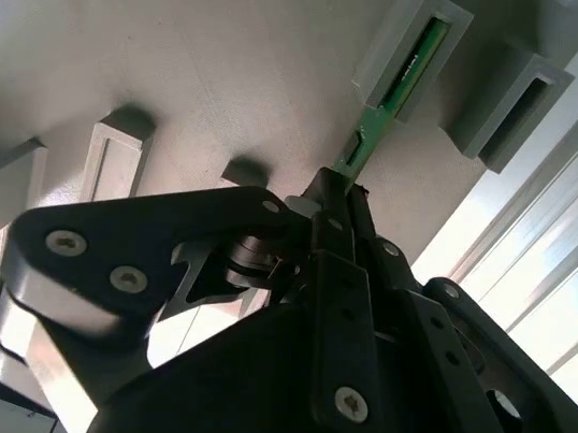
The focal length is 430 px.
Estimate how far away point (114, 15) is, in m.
0.14
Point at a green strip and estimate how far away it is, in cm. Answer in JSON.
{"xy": [376, 119], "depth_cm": 14.3}
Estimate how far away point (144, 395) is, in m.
0.06
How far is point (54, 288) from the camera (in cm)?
6.8
